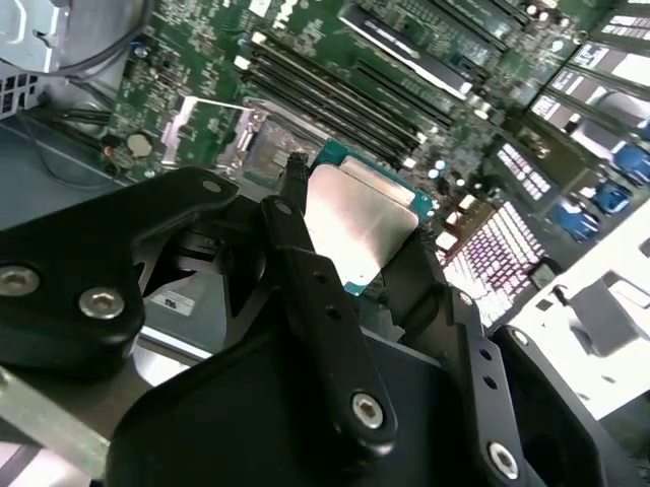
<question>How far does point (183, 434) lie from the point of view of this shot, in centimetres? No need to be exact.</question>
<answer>Point (183, 434) sits about 5cm away.</answer>
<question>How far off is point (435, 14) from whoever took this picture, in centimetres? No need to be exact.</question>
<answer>28cm.</answer>
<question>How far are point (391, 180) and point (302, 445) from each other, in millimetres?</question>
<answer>Close to 98mm.</answer>
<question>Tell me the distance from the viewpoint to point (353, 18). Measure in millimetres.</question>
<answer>Estimated at 236mm.</answer>
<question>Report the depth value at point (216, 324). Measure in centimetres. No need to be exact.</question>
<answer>The camera is 29cm from point (216, 324).</answer>
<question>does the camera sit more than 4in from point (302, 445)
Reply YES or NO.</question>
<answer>NO.</answer>
